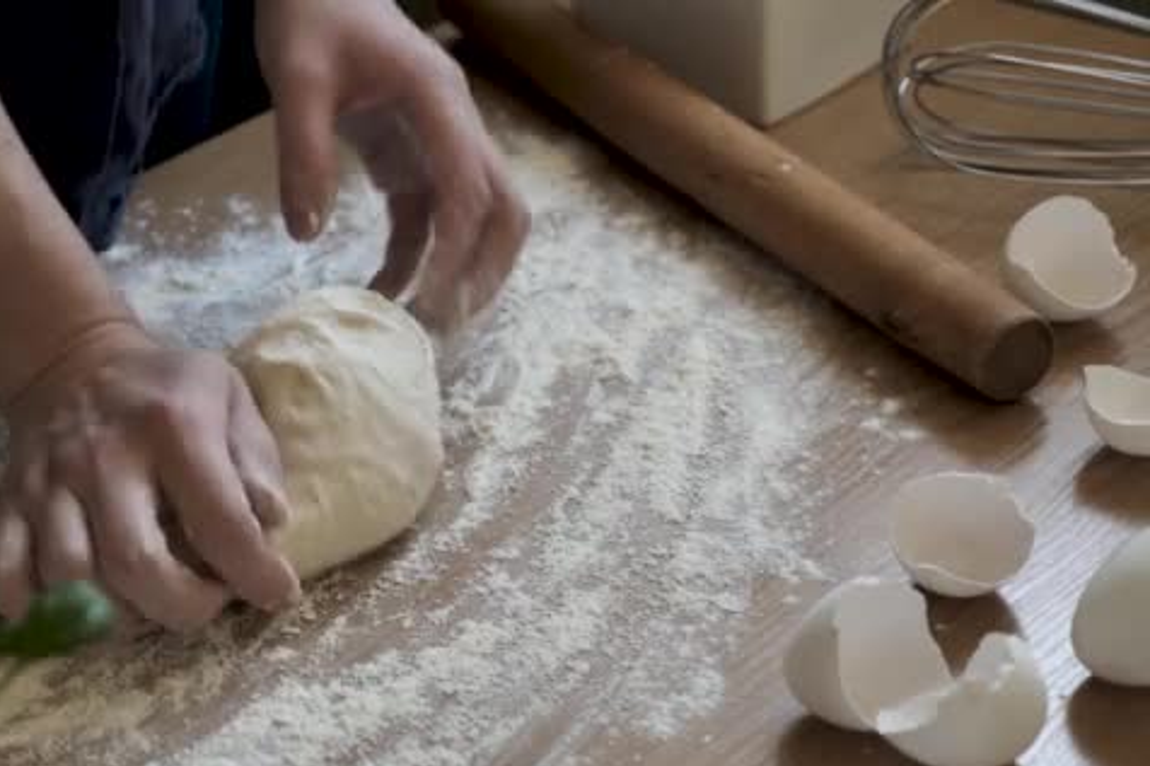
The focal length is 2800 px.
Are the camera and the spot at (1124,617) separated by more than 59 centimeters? yes
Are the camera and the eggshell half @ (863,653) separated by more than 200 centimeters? no
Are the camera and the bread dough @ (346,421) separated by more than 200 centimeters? no
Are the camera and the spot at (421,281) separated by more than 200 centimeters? no
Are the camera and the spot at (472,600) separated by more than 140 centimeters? no
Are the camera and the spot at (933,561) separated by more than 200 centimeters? no
